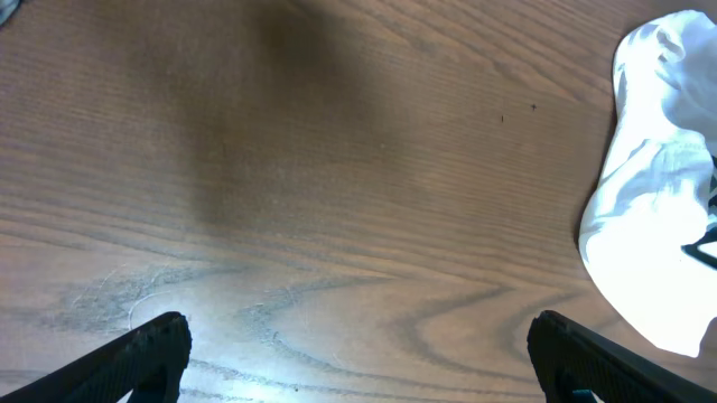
Q: If the gripper moves 0.5 meters in the direction it points, is it still short of the white cloth at x=645, y=217, or not?
A: nope
Q: From the wrist camera, does the white cloth at x=645, y=217 show up left or right of the gripper?
A: right
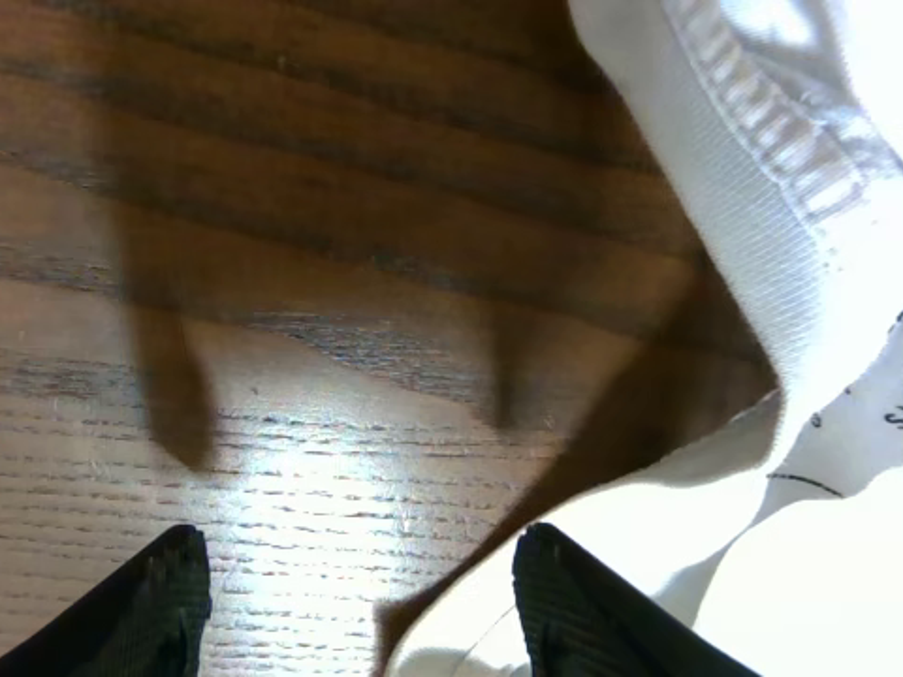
Q: From the wrist camera, does the white garment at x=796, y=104 show up left or right of the gripper?
A: right
